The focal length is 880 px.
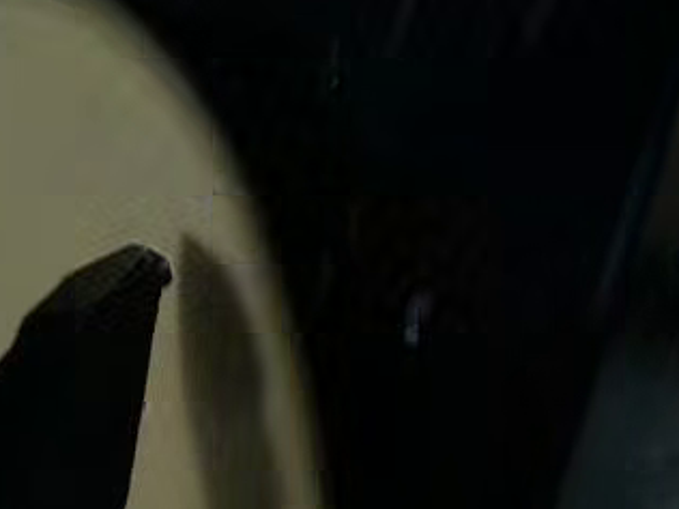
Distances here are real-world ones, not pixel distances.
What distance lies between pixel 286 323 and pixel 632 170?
4.9cm

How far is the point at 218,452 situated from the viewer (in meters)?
0.126

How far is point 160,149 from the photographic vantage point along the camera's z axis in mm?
139

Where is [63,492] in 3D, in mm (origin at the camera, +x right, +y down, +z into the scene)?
(-25, 21, 81)

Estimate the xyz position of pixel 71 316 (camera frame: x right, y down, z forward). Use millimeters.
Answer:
(-27, 6, 89)

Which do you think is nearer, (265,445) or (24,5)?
(265,445)

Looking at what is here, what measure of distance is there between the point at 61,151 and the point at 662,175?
105 millimetres

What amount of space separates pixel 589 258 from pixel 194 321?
0.191 ft

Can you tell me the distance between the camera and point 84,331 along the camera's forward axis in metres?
0.089

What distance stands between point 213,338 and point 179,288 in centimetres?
1.2

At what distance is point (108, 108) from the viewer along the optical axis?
149 mm

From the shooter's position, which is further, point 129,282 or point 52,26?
point 52,26

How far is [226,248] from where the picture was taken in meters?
0.126

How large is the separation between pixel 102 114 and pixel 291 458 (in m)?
0.070

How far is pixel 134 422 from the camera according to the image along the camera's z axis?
102 millimetres

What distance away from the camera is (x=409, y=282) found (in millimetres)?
121

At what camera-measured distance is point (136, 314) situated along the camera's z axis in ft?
0.329

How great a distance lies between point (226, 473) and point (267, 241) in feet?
0.106

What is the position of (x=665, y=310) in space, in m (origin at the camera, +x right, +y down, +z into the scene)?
(0.038, 0.006, 0.102)

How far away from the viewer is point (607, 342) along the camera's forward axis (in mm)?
101
